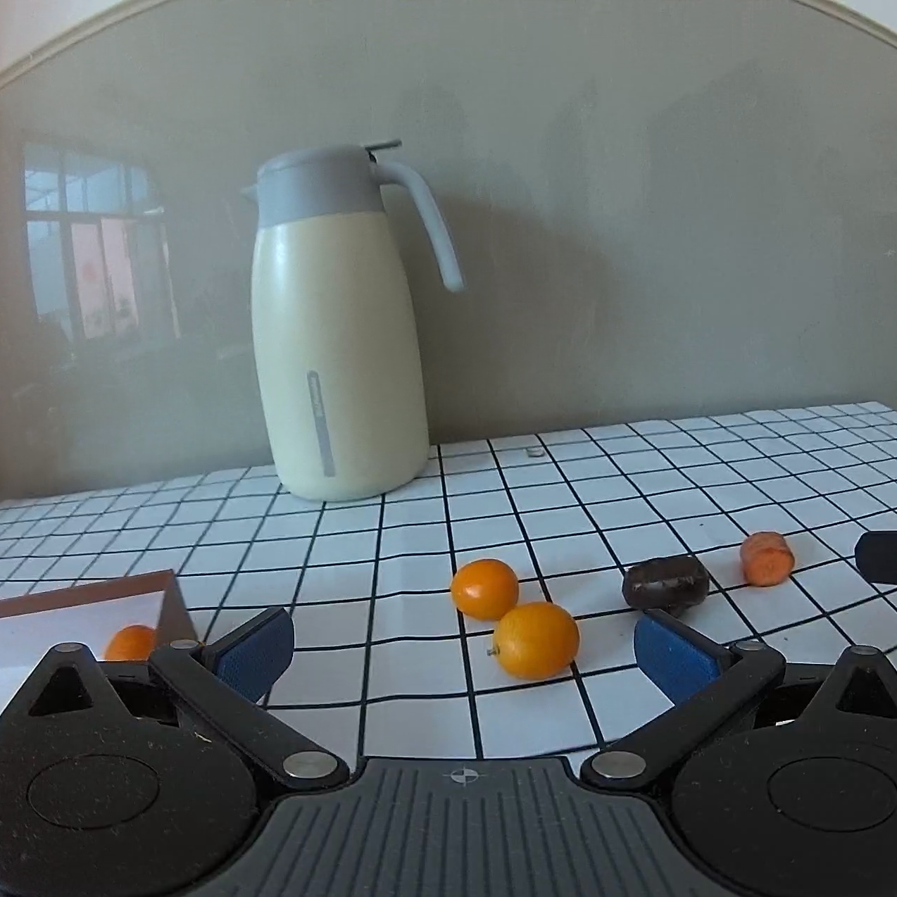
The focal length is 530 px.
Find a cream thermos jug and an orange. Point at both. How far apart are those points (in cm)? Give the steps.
Cream thermos jug: at (330, 297), depth ≈ 34.4 cm
Orange: at (534, 637), depth ≈ 20.9 cm
Difference across the image ≈ 22.9 cm
Depth difference = 34.4 − 20.9 = 13.5 cm
Total distance = √(difference across the image² + depth difference²) = √(22.9² + 13.5²) = 26.6 cm
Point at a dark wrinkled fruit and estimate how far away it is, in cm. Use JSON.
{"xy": [667, 583], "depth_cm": 23.0}
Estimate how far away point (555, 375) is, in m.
0.51
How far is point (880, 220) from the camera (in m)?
0.45
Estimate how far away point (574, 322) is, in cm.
48.9
